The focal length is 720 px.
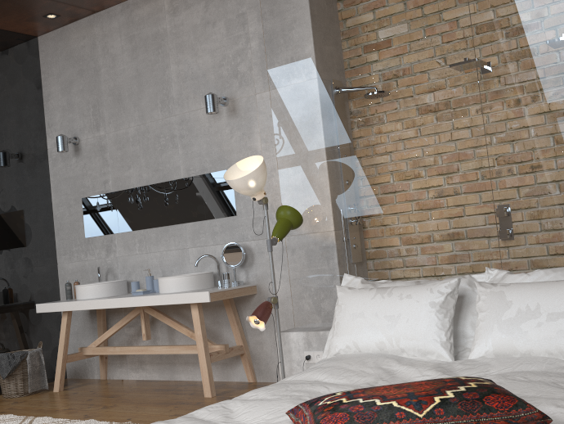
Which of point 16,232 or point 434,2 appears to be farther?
point 16,232

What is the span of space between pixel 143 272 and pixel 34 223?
1324mm

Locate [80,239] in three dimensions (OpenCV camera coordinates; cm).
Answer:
(-190, 26, 689)

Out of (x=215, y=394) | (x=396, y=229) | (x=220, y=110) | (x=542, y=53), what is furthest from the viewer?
(x=220, y=110)

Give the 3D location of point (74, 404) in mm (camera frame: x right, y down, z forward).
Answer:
(-1584, 1472, 5592)

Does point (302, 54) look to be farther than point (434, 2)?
Yes

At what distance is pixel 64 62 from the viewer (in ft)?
22.9

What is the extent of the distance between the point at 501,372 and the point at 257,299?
284 cm

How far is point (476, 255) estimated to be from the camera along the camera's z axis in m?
4.00

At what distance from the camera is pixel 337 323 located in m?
3.84

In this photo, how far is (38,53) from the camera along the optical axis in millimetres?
7195

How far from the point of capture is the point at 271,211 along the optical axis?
5.59m

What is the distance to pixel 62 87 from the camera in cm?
701

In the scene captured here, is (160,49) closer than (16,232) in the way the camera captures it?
Yes

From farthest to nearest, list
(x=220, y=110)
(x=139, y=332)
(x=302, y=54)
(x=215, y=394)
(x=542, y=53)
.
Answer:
(x=139, y=332), (x=220, y=110), (x=215, y=394), (x=302, y=54), (x=542, y=53)

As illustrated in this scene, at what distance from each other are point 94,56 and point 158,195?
153 cm

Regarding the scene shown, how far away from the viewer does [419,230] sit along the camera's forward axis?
4.19 metres

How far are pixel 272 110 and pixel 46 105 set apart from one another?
3295 mm

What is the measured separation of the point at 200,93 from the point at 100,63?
1.28 metres

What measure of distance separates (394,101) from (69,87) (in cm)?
384

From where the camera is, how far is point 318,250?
460 cm

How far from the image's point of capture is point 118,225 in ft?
21.6

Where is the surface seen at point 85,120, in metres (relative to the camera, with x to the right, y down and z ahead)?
(-1.84, -0.86, 6.82)
